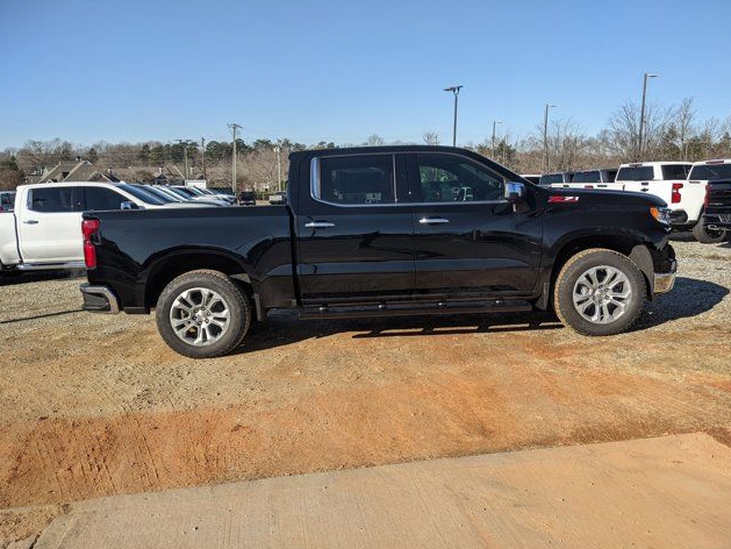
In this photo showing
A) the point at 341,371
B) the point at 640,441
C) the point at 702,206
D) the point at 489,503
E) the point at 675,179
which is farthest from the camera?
the point at 675,179

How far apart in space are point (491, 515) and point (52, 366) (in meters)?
4.24

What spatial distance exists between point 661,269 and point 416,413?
10.2 ft

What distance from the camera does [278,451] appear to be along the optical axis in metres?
3.50

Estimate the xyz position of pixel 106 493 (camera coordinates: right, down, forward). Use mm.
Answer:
(-1417, 1198, 3104)

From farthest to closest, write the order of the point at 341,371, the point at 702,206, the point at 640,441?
the point at 702,206 → the point at 341,371 → the point at 640,441

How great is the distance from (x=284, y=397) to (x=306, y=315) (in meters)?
1.07

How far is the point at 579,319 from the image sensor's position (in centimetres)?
539

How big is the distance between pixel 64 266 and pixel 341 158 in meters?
6.68

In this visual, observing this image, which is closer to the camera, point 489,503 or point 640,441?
point 489,503

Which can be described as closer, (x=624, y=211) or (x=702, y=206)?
(x=624, y=211)

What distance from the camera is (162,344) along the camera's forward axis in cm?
579

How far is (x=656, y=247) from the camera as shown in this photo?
5461mm

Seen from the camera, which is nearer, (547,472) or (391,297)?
(547,472)

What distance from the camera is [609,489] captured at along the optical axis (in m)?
2.93

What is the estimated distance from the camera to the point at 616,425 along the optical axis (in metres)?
3.64

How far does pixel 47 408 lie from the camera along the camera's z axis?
13.9 ft

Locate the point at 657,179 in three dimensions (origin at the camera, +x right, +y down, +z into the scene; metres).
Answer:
(7.79, -2.53, 15.13)

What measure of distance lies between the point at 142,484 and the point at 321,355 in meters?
2.28

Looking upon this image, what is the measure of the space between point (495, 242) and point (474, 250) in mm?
213

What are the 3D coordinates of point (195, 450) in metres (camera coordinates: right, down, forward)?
(-1.06, 1.10, 3.54)

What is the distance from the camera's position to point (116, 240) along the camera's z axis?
5.22m

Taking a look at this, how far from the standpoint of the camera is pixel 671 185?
41.9 feet
